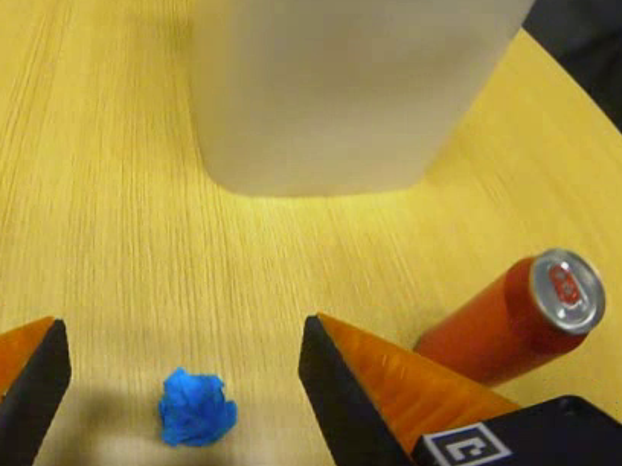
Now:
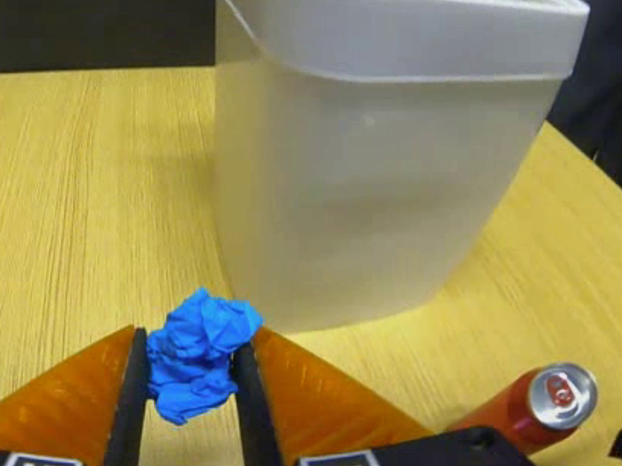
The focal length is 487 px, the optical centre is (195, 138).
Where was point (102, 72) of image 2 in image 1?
out of view
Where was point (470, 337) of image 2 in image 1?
[449, 222]
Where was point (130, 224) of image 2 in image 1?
[98, 76]
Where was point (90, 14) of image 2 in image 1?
out of view
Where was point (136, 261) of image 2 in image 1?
[101, 110]
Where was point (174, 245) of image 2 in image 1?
[142, 98]
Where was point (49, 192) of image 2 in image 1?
[19, 45]
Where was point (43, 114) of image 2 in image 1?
out of view
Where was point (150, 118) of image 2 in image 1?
out of view
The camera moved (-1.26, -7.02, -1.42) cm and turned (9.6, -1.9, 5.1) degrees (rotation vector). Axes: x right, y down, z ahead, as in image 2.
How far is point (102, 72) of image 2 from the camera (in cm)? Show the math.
In image 1: out of view, so can't triangulate
Depth by eye ≈ 67.7 cm
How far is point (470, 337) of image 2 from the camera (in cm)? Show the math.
In image 1: (449, 222)
Lens distortion: too large to triangulate
Depth by eye ≈ 29.5 cm
